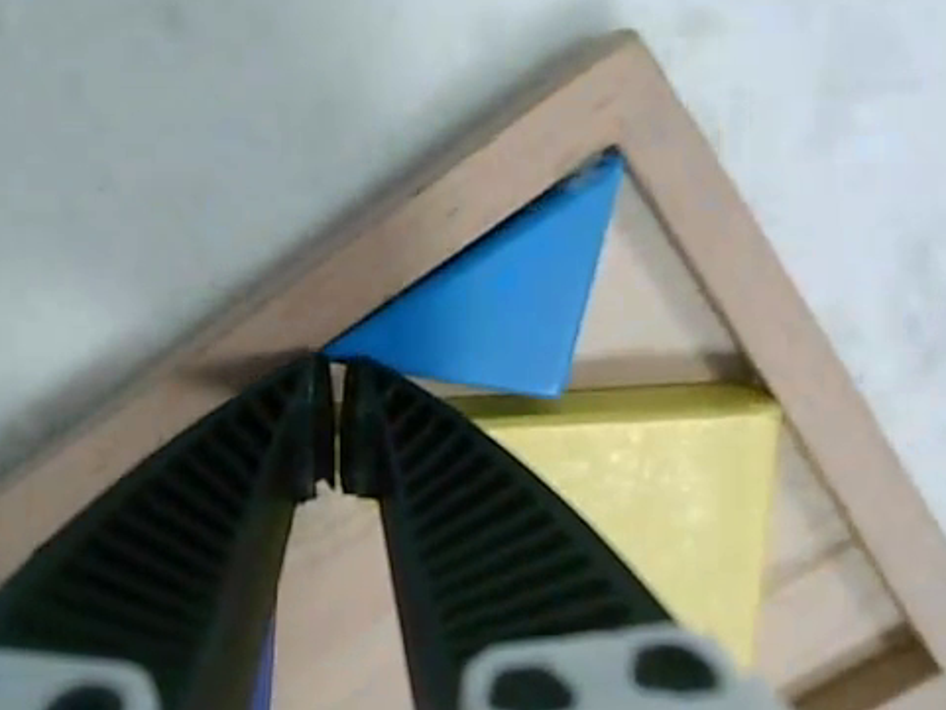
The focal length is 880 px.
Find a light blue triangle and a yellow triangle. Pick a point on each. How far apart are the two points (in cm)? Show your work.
Light blue triangle: pixel (492, 319), depth ≈ 13.0 cm
Yellow triangle: pixel (667, 467), depth ≈ 13.7 cm
Difference in the image plane ≈ 3.6 cm
Depth difference = 13.7 - 13.0 = 0.7 cm
Total distance = √(difference in the image plane² + depth difference²) = √(3.6² + 0.7²) = 3.7 cm
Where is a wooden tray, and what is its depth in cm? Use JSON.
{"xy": [880, 644], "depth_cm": 15.5}
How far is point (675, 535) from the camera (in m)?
0.141
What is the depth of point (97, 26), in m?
0.118
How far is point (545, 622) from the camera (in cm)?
8.4
